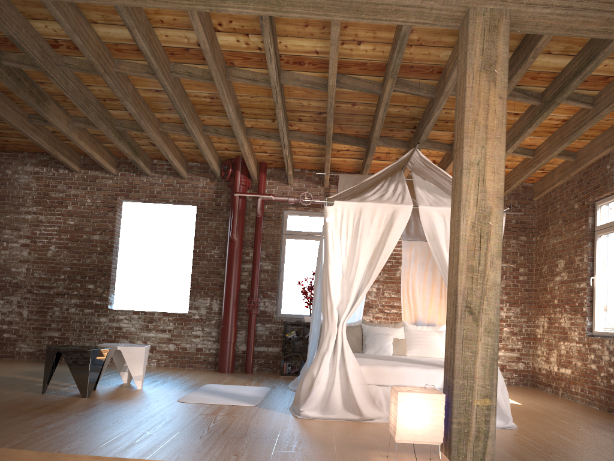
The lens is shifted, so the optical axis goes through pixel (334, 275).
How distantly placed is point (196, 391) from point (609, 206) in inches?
220

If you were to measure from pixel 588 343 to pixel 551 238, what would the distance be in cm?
194

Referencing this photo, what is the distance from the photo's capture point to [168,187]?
8727 mm

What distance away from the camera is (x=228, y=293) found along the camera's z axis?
831cm

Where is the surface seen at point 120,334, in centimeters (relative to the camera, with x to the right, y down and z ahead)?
(-343, 94, 852)

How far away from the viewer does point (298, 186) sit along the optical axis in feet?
28.8

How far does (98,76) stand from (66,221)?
3.42m

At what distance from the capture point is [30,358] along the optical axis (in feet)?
27.7

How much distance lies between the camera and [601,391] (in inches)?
256

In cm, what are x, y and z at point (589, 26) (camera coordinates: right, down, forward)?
(182, -179, 378)

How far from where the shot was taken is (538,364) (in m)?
8.41

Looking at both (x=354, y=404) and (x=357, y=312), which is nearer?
(x=354, y=404)

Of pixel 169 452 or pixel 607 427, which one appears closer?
pixel 169 452

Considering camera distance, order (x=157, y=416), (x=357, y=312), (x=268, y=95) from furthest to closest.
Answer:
(x=357, y=312) → (x=268, y=95) → (x=157, y=416)

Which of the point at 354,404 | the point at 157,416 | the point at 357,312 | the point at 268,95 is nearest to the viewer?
the point at 157,416

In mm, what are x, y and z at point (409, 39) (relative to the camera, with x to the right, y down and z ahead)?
(705, -2212, 4943)

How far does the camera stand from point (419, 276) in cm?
743

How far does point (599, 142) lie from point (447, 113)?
2090 millimetres

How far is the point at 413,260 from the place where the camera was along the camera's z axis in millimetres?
7451

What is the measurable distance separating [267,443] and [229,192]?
5.64 m

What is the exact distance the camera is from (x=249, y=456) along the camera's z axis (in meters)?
3.51

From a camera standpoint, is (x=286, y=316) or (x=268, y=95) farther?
(x=286, y=316)

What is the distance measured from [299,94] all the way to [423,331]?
346cm
